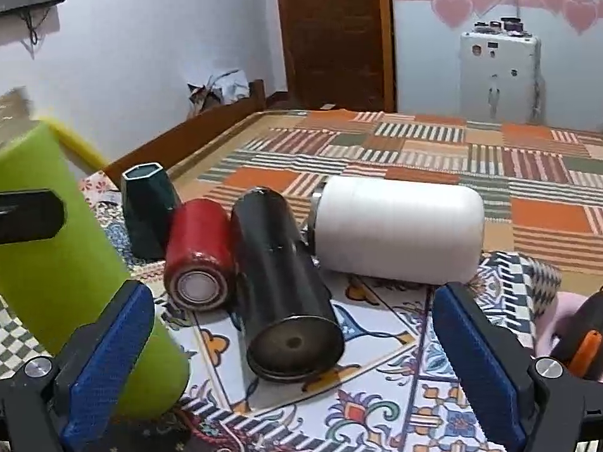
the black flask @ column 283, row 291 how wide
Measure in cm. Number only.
5.6

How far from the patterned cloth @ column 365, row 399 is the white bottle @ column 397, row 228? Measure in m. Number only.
0.126

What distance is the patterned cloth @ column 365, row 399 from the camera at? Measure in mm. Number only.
222

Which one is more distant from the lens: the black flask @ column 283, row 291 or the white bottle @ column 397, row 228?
white bottle

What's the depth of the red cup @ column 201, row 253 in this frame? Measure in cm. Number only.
29.7

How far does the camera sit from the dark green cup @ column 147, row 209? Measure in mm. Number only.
382

